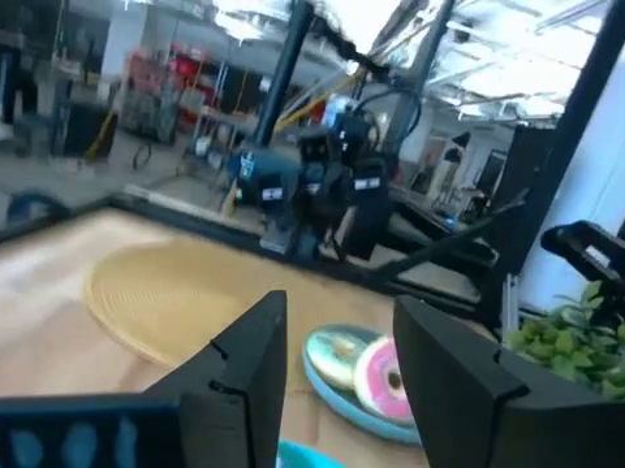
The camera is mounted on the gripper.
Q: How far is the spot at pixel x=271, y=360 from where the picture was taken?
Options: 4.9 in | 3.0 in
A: 3.0 in
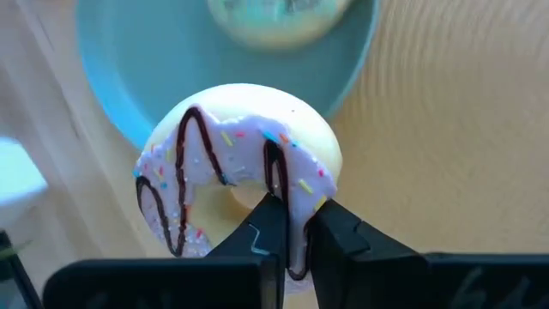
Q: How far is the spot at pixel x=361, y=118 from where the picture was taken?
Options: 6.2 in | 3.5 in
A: 6.2 in
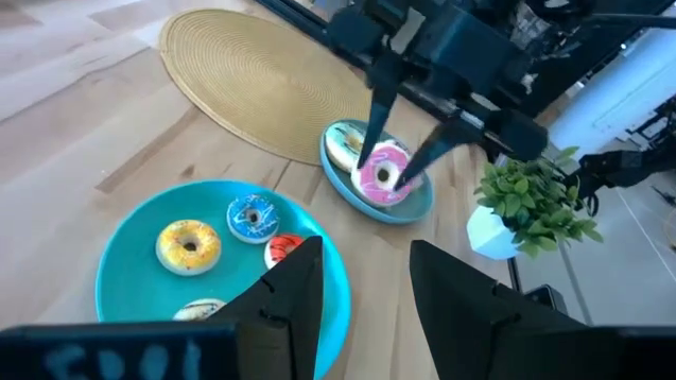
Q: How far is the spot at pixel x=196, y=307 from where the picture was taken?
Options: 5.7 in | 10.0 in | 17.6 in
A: 10.0 in
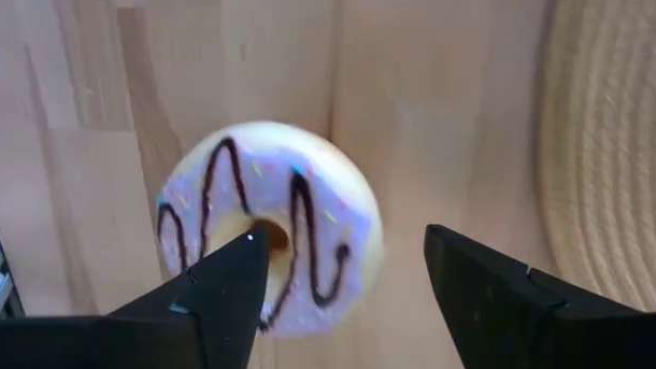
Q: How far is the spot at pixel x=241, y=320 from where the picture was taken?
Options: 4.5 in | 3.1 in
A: 3.1 in
